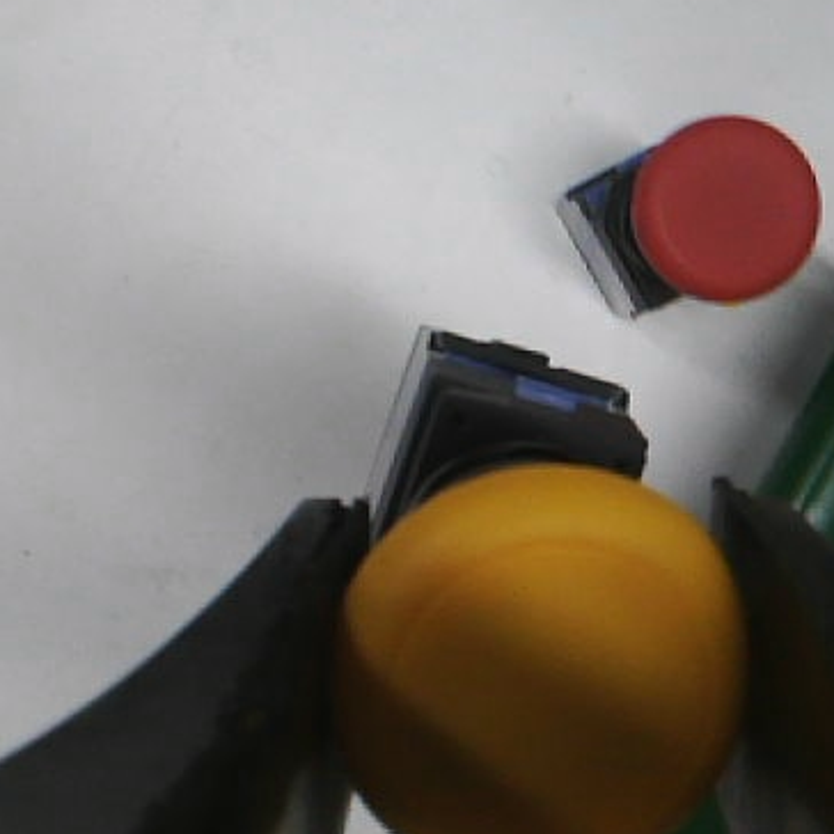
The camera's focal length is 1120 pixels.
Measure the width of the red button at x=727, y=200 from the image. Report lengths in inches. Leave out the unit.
1.5
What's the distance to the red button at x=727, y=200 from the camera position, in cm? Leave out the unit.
22.1
